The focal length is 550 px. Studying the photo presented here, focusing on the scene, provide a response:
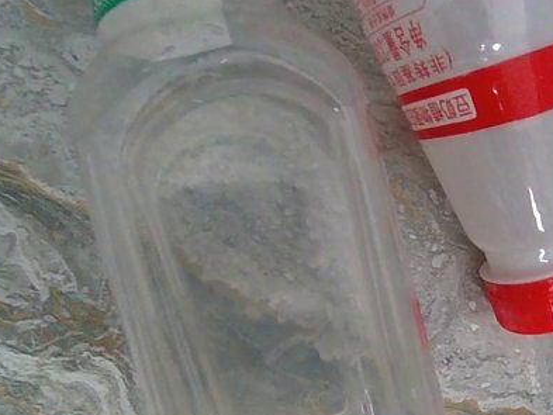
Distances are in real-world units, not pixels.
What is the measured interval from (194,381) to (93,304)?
1.33 inches

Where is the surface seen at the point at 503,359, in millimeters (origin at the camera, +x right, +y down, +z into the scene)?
(72, 48, 166)

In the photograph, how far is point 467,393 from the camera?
16.3 centimetres

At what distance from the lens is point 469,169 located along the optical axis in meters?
0.14

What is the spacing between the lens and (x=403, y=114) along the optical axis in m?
0.17

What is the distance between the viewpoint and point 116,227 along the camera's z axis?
15.2 centimetres

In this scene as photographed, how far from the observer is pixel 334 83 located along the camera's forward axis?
163 mm

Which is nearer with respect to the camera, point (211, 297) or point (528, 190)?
point (528, 190)

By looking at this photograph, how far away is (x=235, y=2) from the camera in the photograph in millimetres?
112

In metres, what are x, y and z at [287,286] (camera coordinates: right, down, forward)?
(0.003, 0.023, 0.158)

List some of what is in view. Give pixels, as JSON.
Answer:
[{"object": "clear green-labelled plastic bottle", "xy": [272, 329]}]

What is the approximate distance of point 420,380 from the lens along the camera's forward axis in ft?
0.53

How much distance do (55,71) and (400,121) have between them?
0.10 metres

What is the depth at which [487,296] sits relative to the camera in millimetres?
158

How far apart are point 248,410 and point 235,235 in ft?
0.16

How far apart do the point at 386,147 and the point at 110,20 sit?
83mm

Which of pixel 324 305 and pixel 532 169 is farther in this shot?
pixel 324 305

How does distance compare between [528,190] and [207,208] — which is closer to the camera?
[528,190]
